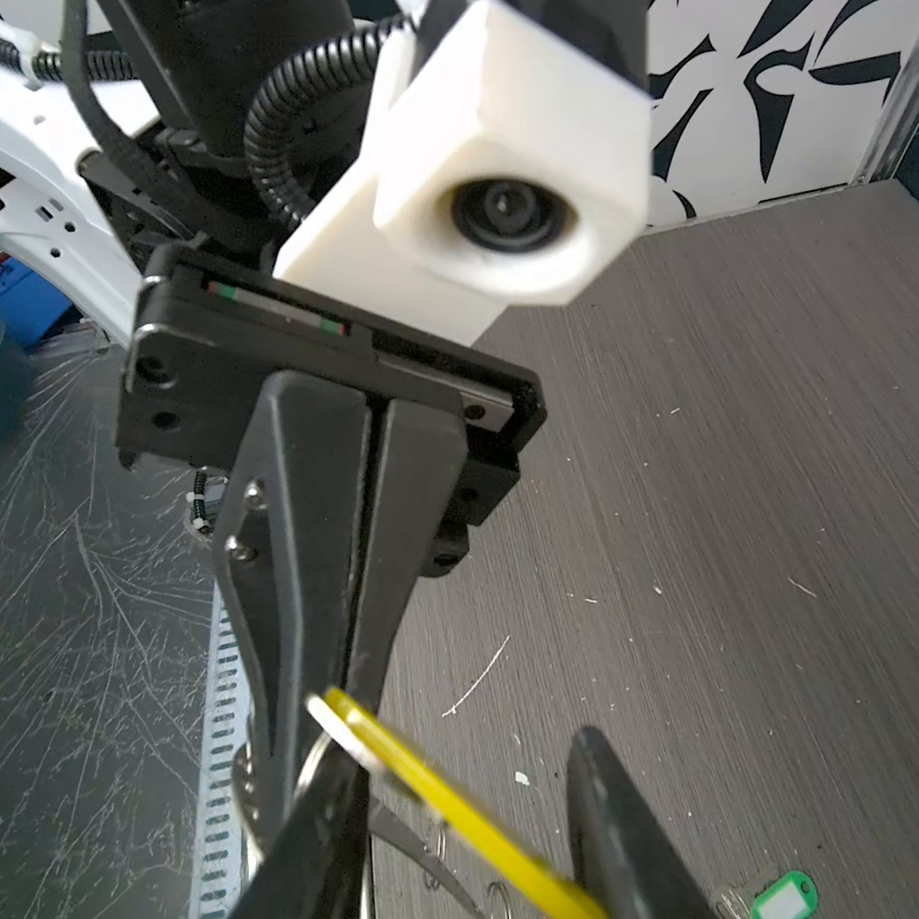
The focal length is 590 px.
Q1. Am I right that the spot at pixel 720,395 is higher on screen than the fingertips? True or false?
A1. true

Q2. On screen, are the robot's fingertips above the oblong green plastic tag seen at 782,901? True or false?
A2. true

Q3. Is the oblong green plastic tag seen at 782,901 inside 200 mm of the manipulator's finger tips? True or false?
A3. false

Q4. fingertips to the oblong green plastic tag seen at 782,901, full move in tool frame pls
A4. right by 205 mm, down by 344 mm and forward by 143 mm

